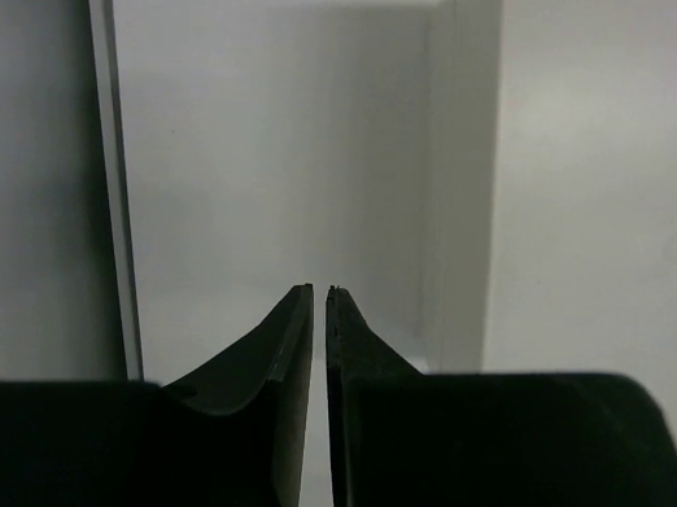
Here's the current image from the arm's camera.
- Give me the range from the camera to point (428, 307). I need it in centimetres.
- 36.4 cm
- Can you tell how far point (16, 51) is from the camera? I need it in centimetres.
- 33.7 cm
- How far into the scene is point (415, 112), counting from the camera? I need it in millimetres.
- 334 mm
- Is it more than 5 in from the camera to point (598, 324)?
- yes
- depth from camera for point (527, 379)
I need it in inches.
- 1.3 in
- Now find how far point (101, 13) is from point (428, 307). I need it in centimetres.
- 29.7 cm
